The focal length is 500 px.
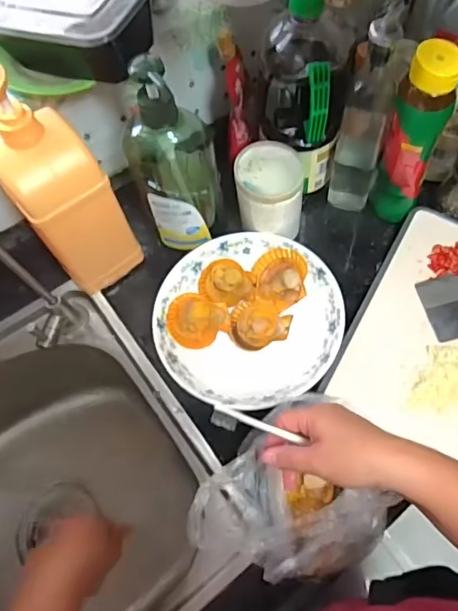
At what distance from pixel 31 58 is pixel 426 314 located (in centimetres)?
52.7

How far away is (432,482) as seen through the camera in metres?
0.374

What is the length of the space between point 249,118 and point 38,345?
396 millimetres

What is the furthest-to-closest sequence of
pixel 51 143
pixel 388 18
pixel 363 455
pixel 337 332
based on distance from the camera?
pixel 337 332 → pixel 51 143 → pixel 388 18 → pixel 363 455

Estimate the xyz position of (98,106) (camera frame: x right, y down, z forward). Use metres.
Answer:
(-0.148, -0.234, 0.599)

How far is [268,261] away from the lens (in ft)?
2.115

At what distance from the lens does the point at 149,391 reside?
0.621 m

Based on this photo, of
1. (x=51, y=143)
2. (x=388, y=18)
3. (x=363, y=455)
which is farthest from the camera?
(x=51, y=143)

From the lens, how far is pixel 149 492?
0.753 metres

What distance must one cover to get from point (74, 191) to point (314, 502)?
40.9 centimetres

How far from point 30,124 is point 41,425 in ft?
1.599

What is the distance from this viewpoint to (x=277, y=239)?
638mm

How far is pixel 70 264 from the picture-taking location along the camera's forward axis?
62.5 centimetres

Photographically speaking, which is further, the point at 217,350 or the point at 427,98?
the point at 217,350

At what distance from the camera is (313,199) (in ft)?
2.296

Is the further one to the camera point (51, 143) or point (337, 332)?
point (337, 332)

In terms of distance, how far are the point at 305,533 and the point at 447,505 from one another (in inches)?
6.80

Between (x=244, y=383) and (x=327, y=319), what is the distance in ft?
0.415

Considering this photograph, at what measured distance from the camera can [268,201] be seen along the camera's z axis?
0.594 metres

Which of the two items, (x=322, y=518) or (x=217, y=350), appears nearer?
(x=322, y=518)

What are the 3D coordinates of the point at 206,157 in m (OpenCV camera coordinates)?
(-0.022, -0.166, 0.554)

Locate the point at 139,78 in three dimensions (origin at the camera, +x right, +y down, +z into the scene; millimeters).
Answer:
(-78, -206, 456)

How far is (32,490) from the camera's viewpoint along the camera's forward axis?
2.623 feet
